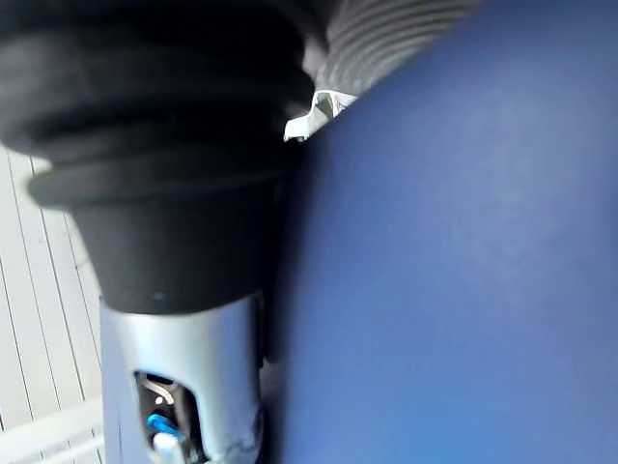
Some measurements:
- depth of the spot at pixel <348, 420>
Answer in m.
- 0.073 meters
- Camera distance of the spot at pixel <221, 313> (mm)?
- 69 millimeters
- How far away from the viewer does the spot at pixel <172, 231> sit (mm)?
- 58 millimeters
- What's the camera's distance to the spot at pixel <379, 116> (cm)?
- 7.4 centimeters
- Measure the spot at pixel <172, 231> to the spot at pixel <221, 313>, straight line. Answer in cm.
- 2.3 centimeters
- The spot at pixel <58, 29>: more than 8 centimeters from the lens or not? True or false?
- false
